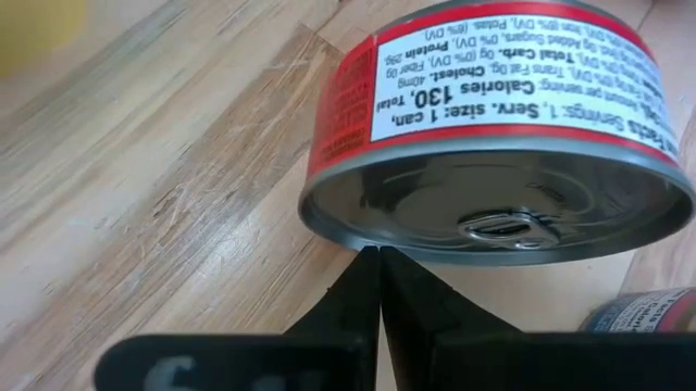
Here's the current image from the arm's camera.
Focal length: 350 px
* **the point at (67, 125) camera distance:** 12cm
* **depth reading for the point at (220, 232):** 12cm
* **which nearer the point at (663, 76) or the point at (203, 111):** The point at (203, 111)
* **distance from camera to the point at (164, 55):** 14cm
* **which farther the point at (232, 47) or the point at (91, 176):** The point at (232, 47)
